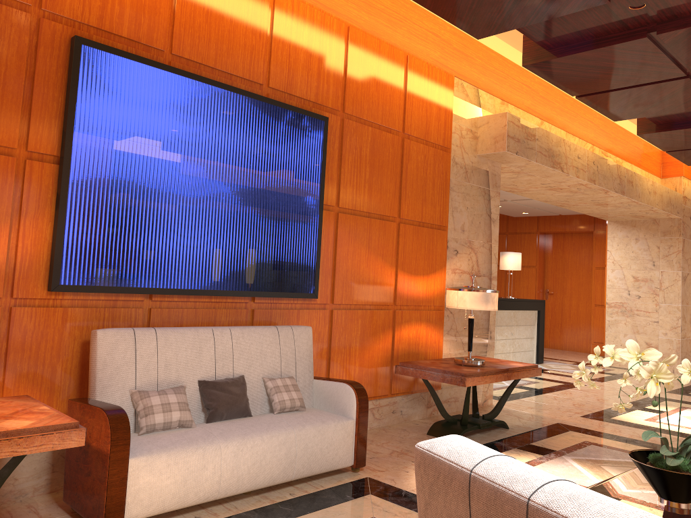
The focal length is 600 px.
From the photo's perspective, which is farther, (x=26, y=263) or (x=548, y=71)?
(x=548, y=71)

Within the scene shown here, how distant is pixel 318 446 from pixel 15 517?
1.66 m

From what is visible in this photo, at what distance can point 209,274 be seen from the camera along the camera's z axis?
400cm

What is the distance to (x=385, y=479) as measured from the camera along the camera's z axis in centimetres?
390

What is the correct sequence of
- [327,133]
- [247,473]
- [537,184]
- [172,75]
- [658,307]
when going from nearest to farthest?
[247,473] < [172,75] < [327,133] < [537,184] < [658,307]

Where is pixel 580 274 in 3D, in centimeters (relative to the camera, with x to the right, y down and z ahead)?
(532, 90, 1352)

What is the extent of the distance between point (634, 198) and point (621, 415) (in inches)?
148

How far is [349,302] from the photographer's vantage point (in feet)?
16.5

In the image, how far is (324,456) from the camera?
376 cm

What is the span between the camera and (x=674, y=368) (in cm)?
1050

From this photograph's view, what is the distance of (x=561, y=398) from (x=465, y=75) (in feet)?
13.3

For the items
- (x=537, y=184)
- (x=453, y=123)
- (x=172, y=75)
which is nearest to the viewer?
(x=172, y=75)

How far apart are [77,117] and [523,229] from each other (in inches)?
483

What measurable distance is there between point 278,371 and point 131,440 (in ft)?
3.82

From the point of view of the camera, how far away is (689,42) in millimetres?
4665

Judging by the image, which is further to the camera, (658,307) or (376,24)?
(658,307)

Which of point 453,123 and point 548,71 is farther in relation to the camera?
point 453,123

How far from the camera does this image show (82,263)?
3.41 m

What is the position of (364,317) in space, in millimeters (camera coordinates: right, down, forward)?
(160, 708, 5148)

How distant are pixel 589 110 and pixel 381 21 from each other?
4573mm

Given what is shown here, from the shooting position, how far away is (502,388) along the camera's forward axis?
785cm

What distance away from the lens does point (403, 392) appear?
551 cm

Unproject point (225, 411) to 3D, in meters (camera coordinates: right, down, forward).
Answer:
(-0.72, 1.06, 3.59)
